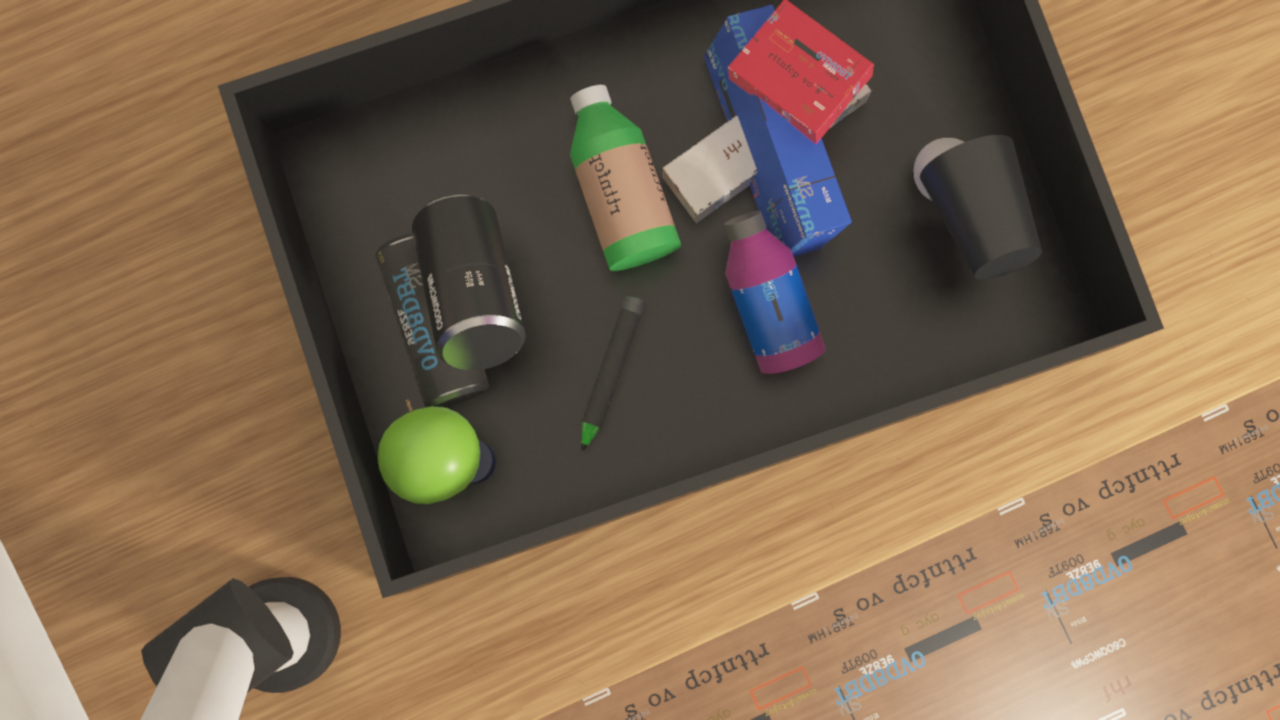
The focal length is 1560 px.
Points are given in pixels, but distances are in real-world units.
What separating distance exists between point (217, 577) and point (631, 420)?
35.3cm

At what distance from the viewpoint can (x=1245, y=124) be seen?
1.277 meters

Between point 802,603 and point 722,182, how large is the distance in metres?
0.761

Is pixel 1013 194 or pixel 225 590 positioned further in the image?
pixel 1013 194

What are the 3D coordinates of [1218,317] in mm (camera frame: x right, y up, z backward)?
(467, 34, -1260)

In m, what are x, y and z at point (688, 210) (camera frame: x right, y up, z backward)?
(0.039, 0.121, -1.261)

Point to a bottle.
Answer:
(770, 297)

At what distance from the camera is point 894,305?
126.0 centimetres

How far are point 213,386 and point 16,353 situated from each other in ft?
0.534

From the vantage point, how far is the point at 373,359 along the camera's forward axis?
1258 millimetres

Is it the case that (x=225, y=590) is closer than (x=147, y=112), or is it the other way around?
(x=225, y=590)

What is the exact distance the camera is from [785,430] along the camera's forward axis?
124.9cm

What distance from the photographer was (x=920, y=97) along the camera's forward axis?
4.193ft

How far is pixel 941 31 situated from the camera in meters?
1.284

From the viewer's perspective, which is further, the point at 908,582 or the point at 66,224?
the point at 908,582

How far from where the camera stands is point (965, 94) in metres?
1.278

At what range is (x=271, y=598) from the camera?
120.6cm

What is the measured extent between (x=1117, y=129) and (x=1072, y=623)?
0.768 meters
